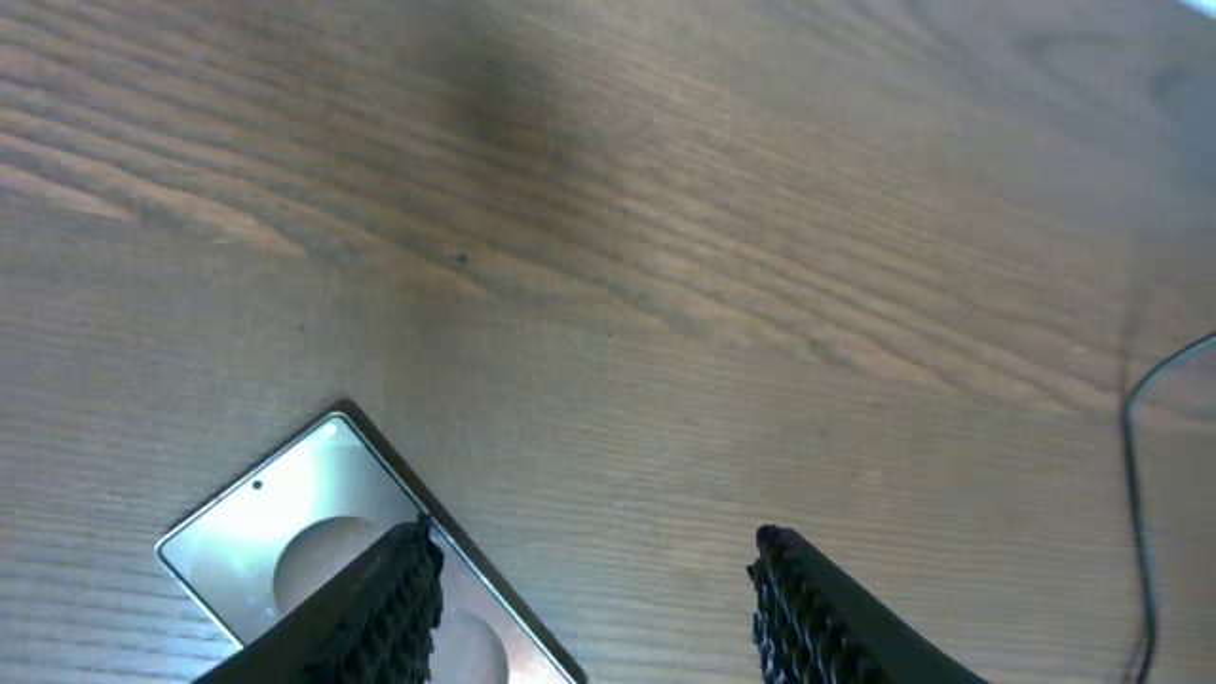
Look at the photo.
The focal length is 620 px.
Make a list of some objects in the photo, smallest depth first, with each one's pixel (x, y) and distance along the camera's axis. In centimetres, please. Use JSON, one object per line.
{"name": "silver metal plate", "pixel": [266, 542], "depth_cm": 22.6}
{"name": "black cable", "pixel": [1146, 570], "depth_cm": 38.8}

